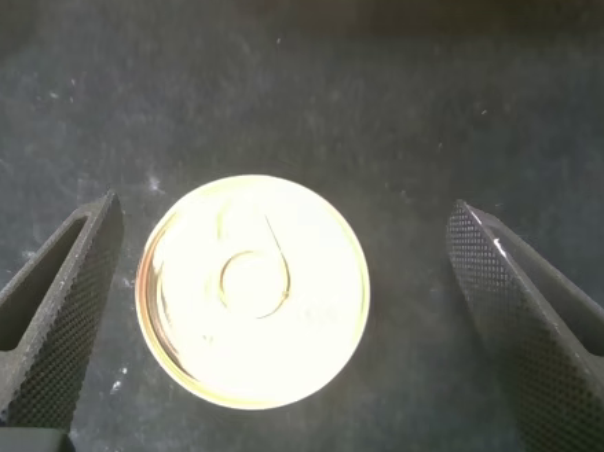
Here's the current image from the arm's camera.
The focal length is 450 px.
distance from pixel (454, 451) to the small round pull-tab tin seen at (253, 289), in centimetres? No need to be exact. Close to 10 cm.
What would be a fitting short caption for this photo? Open gripper over a shiny tin
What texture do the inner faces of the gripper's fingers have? They are covered in a fine grid of small raised bumps.
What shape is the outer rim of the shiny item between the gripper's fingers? Round, like a circle
